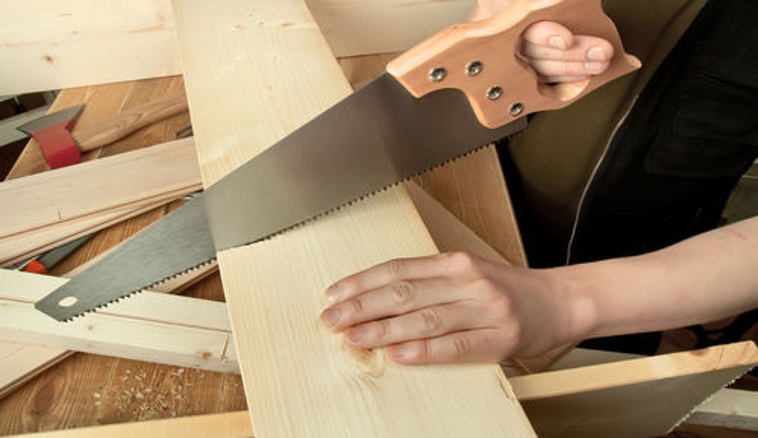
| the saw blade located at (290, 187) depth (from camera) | 482 mm. |
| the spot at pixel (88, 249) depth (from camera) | 607 mm. |
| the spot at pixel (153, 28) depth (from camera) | 691 mm. |
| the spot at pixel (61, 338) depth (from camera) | 523 mm. |
